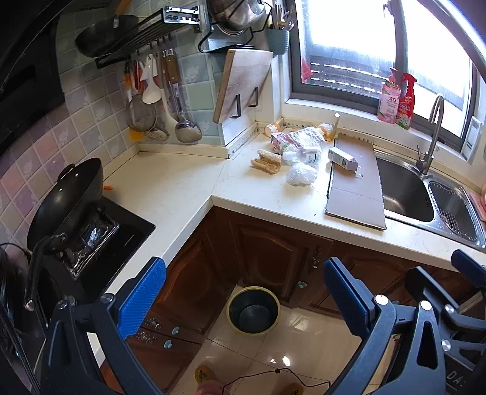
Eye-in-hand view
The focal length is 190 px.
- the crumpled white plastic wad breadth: 7.8 cm
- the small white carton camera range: 51.6 cm
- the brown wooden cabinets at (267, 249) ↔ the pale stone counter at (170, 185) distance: 36.9 cm
